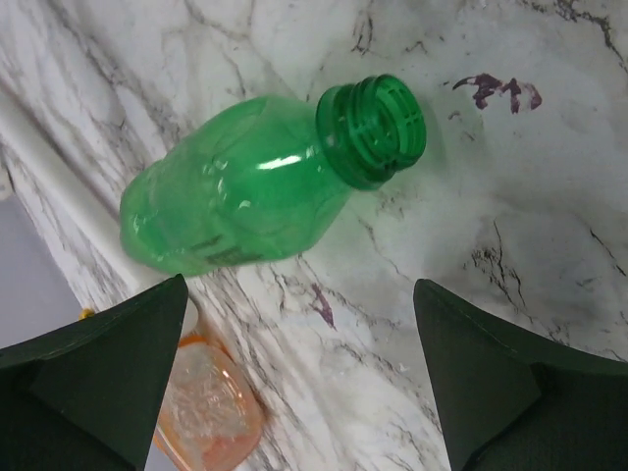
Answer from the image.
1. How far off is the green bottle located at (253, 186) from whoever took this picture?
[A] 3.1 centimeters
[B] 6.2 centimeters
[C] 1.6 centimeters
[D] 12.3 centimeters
D
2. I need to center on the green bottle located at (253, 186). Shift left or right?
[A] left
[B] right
A
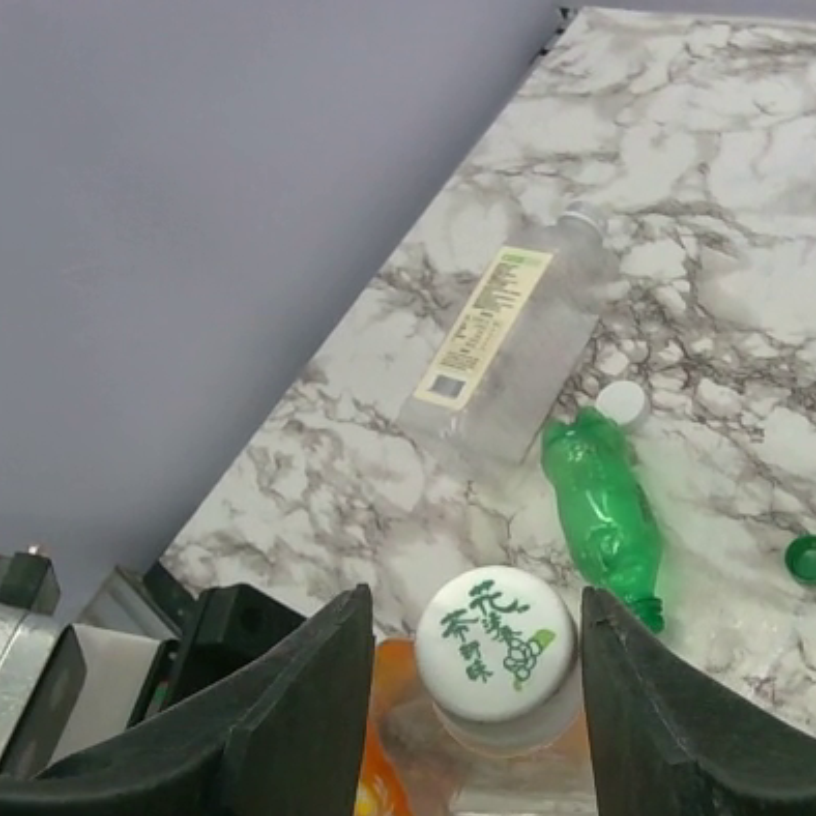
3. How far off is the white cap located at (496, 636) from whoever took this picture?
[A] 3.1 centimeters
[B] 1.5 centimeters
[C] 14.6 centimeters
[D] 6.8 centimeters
C
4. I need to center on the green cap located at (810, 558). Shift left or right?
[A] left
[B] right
B
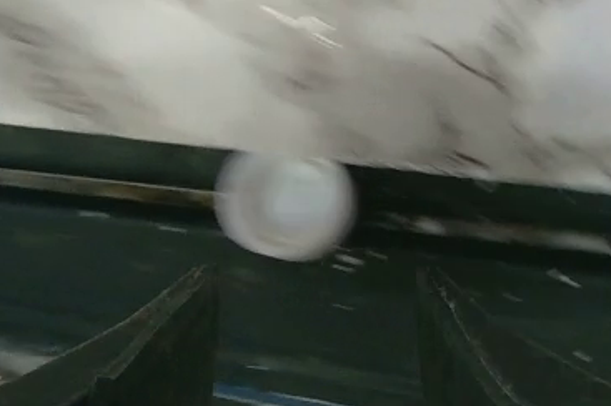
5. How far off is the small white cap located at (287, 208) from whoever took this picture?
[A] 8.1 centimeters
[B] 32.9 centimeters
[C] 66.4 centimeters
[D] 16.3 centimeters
D
